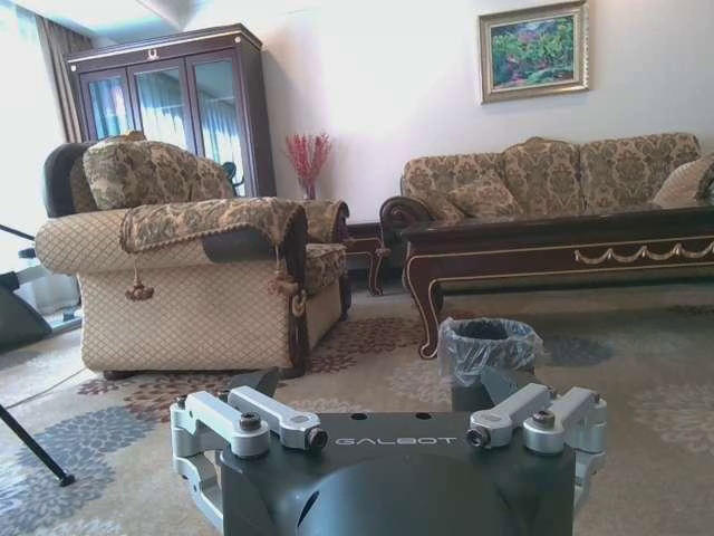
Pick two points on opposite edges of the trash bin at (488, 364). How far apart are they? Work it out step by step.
Physical span ≈ 23.5 cm
Edge pixels: (440, 364), (534, 364)
Span in pixels = 534 - 440 = 94 px
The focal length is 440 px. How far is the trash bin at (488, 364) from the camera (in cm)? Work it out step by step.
Distance from the camera = focal length · physical span / span in pixels = 440 · 23.5 / 94 = 110.0 cm
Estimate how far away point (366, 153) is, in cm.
376.7
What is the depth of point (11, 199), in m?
3.286
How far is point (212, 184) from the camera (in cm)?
232.0
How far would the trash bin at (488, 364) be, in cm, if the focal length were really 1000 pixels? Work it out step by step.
Distance from the camera = focal length · physical span / span in pixels = 1000 · 23.5 / 94 = 250.0 cm
